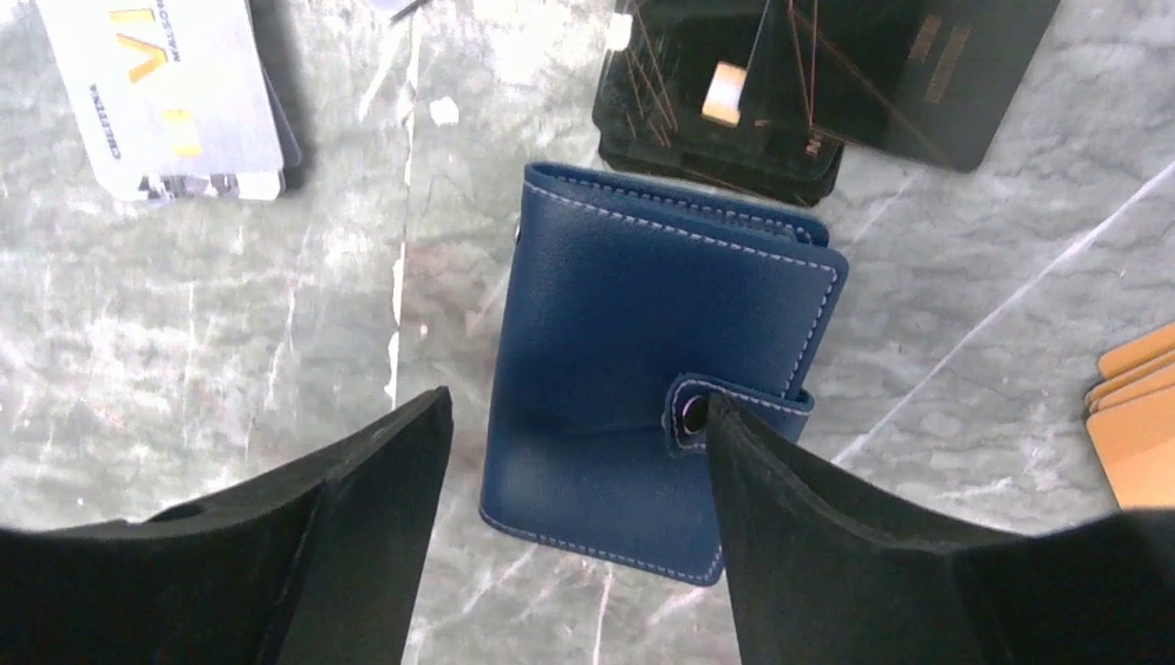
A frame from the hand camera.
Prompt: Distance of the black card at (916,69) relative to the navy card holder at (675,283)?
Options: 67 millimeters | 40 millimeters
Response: 67 millimeters

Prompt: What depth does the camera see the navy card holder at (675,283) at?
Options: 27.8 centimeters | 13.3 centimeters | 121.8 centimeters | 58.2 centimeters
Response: 13.3 centimeters

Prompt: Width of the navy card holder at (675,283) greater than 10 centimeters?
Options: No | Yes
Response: No

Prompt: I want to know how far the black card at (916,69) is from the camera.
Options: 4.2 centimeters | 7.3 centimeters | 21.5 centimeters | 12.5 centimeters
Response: 12.5 centimeters

